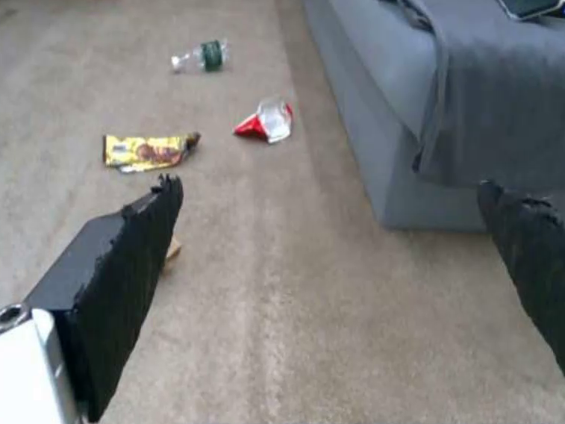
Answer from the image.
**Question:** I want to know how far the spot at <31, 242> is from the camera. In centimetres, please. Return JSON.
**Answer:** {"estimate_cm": 63.4}

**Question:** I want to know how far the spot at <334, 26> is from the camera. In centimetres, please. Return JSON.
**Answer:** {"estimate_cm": 102.1}

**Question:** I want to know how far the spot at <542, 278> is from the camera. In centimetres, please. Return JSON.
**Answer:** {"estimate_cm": 9.5}

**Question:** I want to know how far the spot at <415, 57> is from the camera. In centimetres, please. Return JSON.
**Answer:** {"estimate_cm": 53.6}

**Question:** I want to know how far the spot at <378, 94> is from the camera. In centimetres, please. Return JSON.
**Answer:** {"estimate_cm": 68.7}

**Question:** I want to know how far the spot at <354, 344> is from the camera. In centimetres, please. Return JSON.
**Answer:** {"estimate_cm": 54.1}

